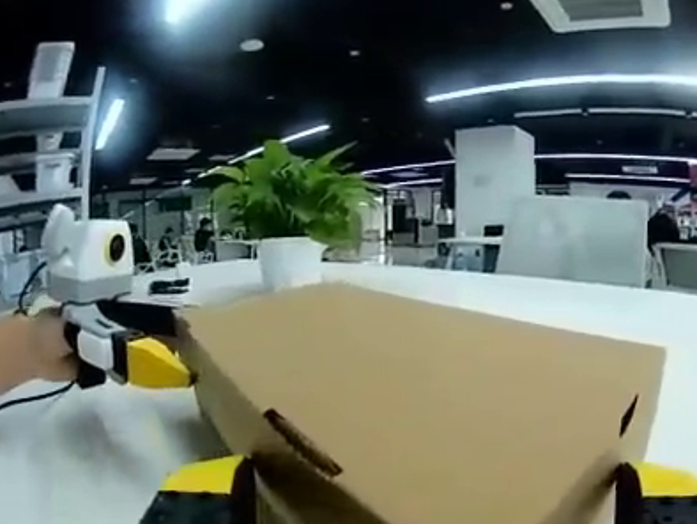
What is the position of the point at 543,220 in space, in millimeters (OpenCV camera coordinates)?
(575, -135, 998)

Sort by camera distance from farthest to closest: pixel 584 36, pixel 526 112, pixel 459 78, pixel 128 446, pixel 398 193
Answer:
pixel 398 193 > pixel 526 112 > pixel 459 78 > pixel 584 36 > pixel 128 446

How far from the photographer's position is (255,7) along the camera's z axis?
2395 mm

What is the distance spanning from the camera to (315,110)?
184.24 inches

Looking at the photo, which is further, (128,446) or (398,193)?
(398,193)

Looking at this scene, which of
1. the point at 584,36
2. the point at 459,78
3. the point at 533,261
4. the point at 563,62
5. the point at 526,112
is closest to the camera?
the point at 533,261

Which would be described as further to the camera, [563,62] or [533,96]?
[533,96]

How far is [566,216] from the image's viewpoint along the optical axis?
0.949 meters

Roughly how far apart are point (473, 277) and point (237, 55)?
10.924 feet

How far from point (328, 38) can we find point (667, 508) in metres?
3.586

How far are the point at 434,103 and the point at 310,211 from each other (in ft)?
13.925

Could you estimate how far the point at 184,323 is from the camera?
22.2 cm

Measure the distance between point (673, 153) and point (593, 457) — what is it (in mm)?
6268

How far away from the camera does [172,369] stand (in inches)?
7.97

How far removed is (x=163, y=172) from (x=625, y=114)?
6.905m

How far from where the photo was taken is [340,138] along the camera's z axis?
536.2 centimetres

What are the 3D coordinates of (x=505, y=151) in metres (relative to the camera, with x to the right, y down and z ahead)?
(2.155, -1.626, 4.808)

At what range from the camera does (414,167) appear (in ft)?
17.725

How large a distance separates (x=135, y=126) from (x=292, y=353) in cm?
549.6

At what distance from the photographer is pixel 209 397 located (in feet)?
0.583

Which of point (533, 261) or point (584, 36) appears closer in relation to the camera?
point (533, 261)

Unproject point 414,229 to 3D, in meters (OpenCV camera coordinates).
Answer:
(0.950, -0.478, 5.315)

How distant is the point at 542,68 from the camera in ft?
9.875
